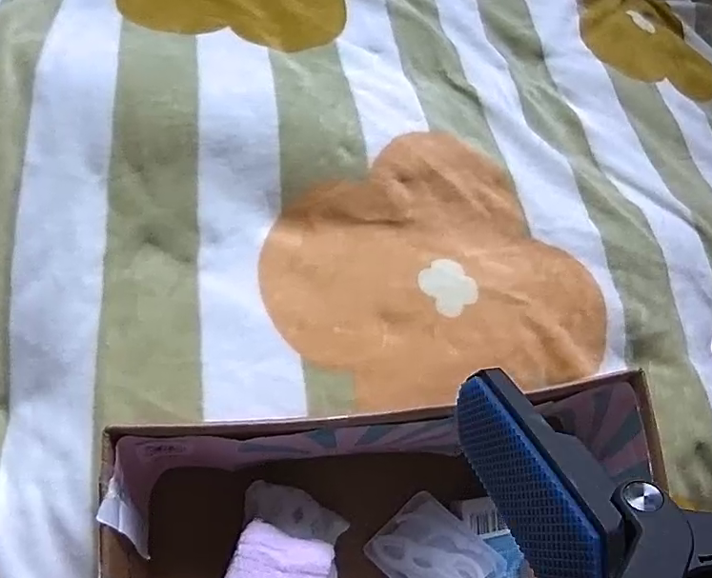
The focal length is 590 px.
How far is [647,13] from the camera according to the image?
1.676ft

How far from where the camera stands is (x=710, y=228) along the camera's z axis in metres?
0.395

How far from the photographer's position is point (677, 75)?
47.3 centimetres

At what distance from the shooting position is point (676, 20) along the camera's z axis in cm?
50.6

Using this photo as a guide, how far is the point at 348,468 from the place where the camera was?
11.30 inches

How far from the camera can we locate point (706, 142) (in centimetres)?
42.9
